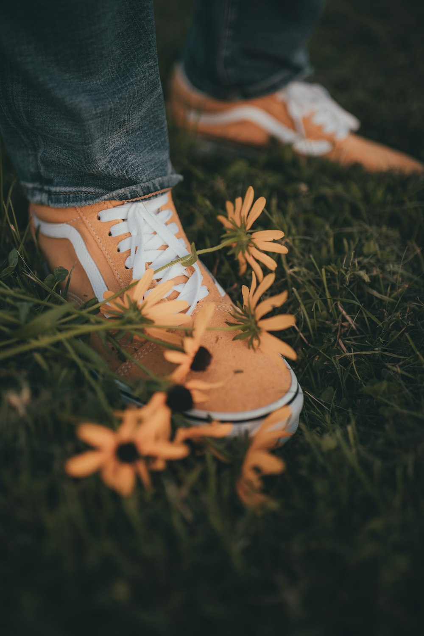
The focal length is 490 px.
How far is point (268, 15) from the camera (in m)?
0.50
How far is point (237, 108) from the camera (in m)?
0.54
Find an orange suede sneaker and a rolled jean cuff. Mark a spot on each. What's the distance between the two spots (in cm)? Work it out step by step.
Orange suede sneaker: at (154, 246), depth ≈ 34.6 cm
Rolled jean cuff: at (97, 193), depth ≈ 34.5 cm
Difference across the image ≈ 5.5 cm
Depth difference = 34.6 - 34.5 = 0.1 cm
Total distance = sqrt(difference across the image^2 + depth difference^2) = sqrt(5.5^2 + 0.1^2) = 5.5 cm
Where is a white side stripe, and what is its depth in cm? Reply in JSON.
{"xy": [266, 125], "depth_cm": 54.7}
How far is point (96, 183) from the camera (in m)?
0.34
